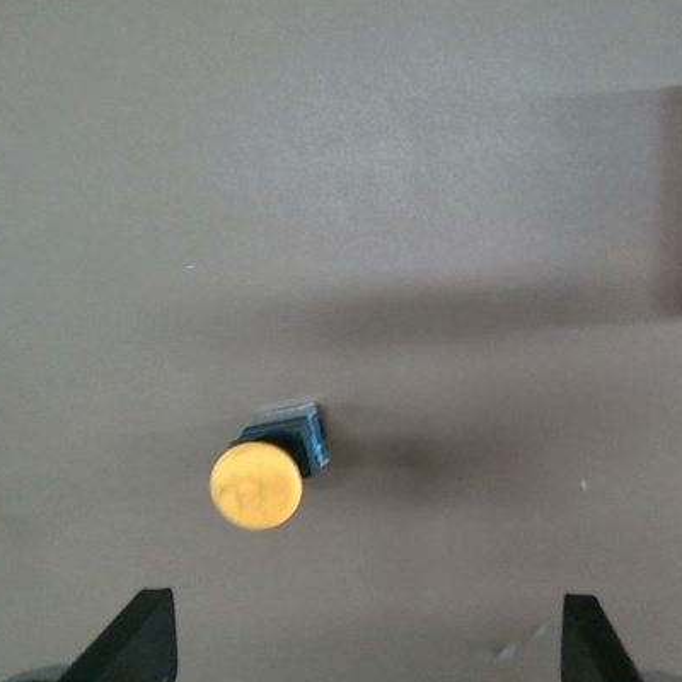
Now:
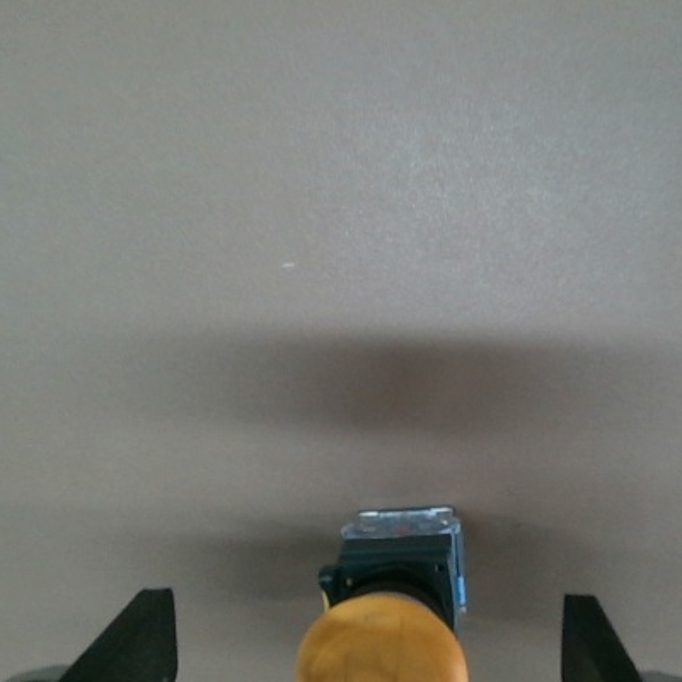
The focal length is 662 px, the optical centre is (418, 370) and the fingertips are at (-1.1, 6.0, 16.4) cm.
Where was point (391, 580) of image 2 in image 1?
[263, 438]
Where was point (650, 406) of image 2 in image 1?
[426, 324]
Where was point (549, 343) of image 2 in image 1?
[357, 293]
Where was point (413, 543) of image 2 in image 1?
[284, 422]
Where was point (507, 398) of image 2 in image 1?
[338, 330]
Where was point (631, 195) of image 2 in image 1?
[390, 196]
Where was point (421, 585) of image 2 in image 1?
[282, 441]
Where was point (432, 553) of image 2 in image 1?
[293, 426]
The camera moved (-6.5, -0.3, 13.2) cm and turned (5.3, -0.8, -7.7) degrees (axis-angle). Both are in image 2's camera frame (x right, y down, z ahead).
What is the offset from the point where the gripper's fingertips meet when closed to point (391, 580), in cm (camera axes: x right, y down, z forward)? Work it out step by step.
In image 1: (263, 438)
Lens distortion: small
Corrected for the turn = (263, 438) rotated by (-5.3, 0.8, 7.7) degrees = (259, 479)
Disparity in x = 259 - 391 = -132 px
Pixels from centre = 259 - 418 = -159 px
Depth = (focal length · move right - pixels from centre · move ahead) / disparity = (662 · (-6.5) - (-159) · 13.2) / (-132) = (-4303 - (-2098.8)) / (-132) = -2204.2 / (-132) = 16.7 cm
Right of the camera = (x - centre x) · depth / focal length = (391 - 418) · 16.7 / 662 = -0.7 cm
Down from the camera = (y - centre y) · depth / focal length = (580 - 370) · 16.7 / 662 = 5.3 cm
Offset = (right, down, depth) - fingertips = (-0.7, 5.3, 16.7) - (-1.1, 6.0, 16.4) = (0.4, -0.7, 0.3) cm
Would closing now pinch that exact spot? yes
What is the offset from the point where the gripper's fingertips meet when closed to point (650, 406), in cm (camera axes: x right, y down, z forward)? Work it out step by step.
In image 1: (426, 324)
Lens distortion: small
Corrected for the turn = (426, 324) rotated by (-5.3, 0.8, 7.7) degrees = (437, 387)
Disparity in x = 437 - 650 = -213 px
Pixels from centre = 437 - 418 = 19 px
Depth = (focal length · move right - pixels from centre · move ahead) / disparity = (662 · (-6.5) - 19 · 13.2) / (-213) = (-4303 - 250.8) / (-213) = -4553.8 / (-213) = 21.4 cm
Right of the camera = (x - centre x) · depth / focal length = (650 - 418) · 21.4 / 662 = 7.5 cm
Down from the camera = (y - centre y) · depth / focal length = (406 - 370) · 21.4 / 662 = 1.2 cm
Offset = (right, down, depth) - fingertips = (7.5, 1.2, 21.4) - (-1.1, 6.0, 16.4) = (8.6, -4.8, 5.0) cm
Would closing now pinch that exact spot? no
